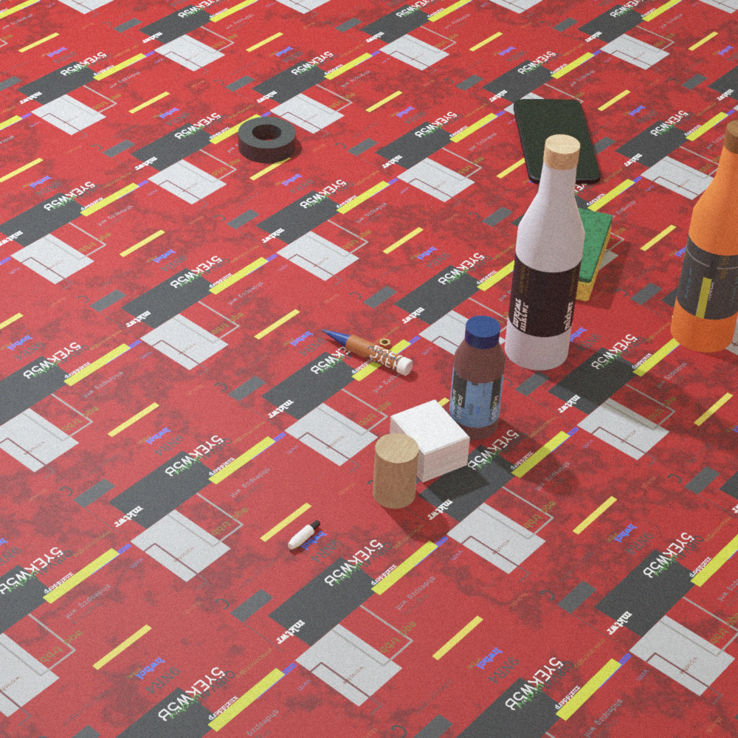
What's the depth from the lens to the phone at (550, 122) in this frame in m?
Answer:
The phone at (550, 122) has a depth from the camera of 1.95 meters.
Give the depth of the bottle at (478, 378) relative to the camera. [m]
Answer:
The image puts the bottle at (478, 378) at a depth of 1.52 meters.
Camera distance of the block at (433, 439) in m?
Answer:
The estimated depth of the block at (433, 439) from the camera is 1.52 meters.
